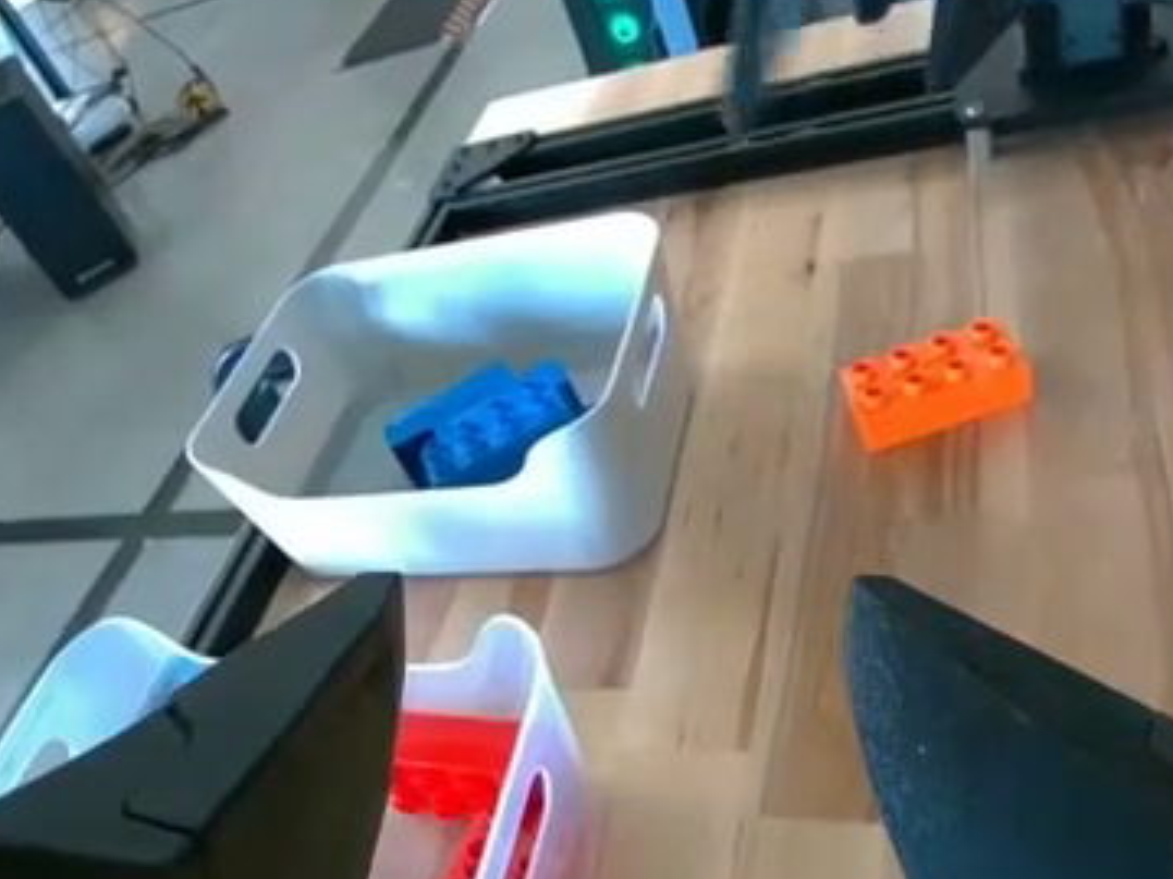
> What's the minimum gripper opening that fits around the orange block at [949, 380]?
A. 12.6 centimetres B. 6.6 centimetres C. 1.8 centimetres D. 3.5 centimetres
D
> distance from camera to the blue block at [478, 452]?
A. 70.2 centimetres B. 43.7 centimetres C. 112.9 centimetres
B
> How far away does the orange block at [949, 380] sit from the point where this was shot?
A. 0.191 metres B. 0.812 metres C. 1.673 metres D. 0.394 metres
D
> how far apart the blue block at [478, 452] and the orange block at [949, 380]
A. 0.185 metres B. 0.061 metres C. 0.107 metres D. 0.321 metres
A
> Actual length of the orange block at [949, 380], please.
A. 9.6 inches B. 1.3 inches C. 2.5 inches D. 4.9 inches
C
